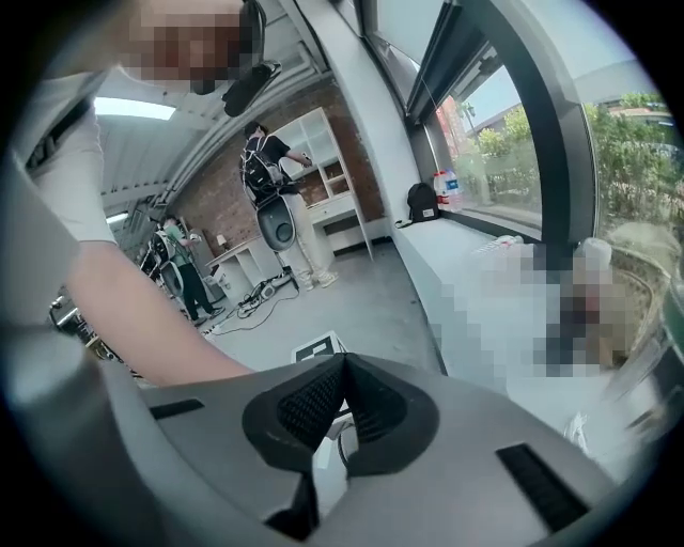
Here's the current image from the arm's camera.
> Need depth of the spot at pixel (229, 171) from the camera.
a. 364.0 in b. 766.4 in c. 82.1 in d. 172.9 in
c
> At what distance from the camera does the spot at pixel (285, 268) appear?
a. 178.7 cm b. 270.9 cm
b
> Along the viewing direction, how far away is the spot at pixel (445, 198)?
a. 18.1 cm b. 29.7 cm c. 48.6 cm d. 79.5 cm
d
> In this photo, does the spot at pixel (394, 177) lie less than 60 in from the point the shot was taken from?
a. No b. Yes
b
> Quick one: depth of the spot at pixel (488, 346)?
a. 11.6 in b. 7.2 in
b
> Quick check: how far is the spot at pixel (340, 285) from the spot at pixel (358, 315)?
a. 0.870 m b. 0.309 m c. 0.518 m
c
